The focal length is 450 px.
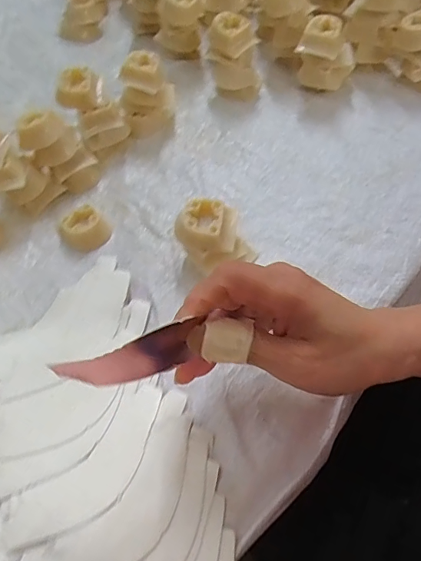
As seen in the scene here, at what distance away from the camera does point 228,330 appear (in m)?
0.222

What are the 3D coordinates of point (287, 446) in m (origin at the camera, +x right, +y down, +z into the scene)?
(0.049, 0.105, 0.283)

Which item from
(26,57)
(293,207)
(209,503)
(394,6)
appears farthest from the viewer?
(26,57)

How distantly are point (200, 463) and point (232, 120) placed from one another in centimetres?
32.4

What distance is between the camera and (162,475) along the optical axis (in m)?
0.265

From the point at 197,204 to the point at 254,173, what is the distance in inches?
4.08

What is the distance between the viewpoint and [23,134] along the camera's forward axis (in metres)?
0.367

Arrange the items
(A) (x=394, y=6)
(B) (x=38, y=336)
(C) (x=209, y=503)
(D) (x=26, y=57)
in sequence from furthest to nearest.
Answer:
1. (D) (x=26, y=57)
2. (A) (x=394, y=6)
3. (B) (x=38, y=336)
4. (C) (x=209, y=503)

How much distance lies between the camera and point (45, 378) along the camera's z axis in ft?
0.981

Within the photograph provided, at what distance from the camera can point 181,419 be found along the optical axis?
28.4cm

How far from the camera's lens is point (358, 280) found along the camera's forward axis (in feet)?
1.114

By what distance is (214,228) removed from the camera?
315 millimetres

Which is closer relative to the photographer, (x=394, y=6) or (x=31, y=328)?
(x=31, y=328)

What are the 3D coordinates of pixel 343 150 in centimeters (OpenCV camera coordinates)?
(12.3, -12.1, 41.5)

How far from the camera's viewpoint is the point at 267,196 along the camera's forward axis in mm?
389

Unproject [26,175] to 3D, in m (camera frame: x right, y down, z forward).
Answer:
(-0.153, -0.087, 0.371)

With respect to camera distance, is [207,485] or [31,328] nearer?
[207,485]

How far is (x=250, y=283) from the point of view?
208mm

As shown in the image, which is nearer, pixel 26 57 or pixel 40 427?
pixel 40 427

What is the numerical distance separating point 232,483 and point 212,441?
0.027 meters

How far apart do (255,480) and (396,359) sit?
0.114m

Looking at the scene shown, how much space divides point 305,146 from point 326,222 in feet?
0.301

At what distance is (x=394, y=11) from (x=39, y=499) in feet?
1.646
